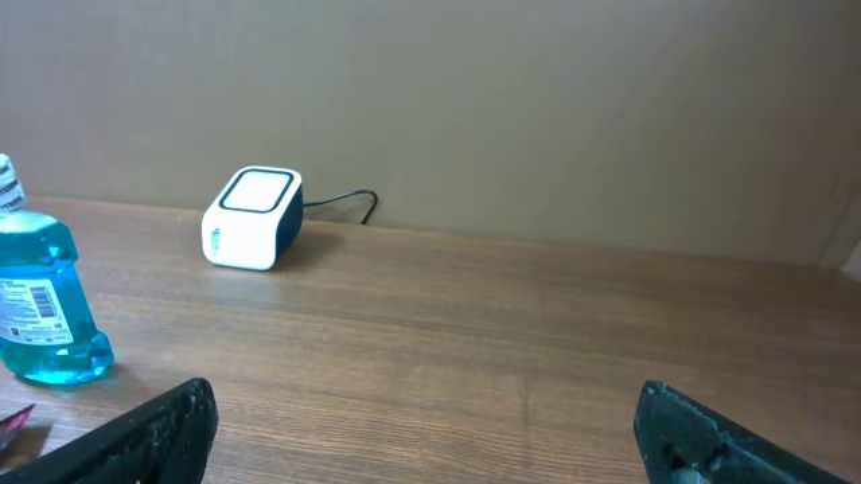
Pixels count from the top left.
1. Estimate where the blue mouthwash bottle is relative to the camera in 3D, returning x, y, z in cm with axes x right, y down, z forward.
(-27.5, 8.1, 32.1)
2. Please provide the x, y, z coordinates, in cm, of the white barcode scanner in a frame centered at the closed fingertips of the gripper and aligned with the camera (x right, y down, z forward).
(-19.7, -6.1, 40.0)
